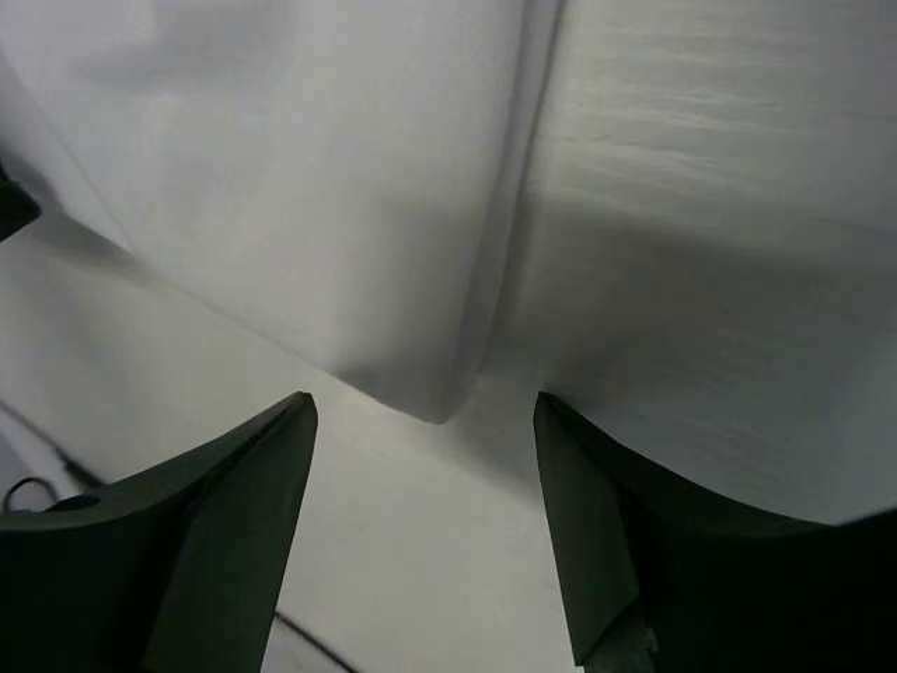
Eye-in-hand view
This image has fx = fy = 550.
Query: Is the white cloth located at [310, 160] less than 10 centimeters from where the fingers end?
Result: yep
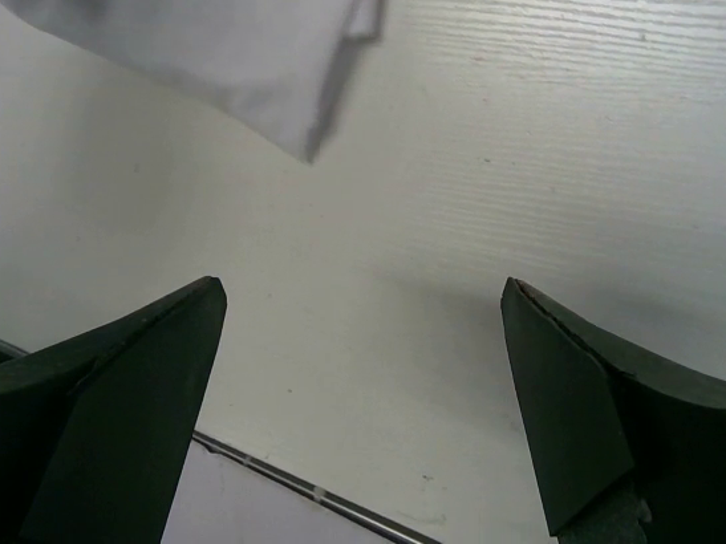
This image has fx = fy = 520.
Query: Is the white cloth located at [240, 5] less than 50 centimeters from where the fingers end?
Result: yep
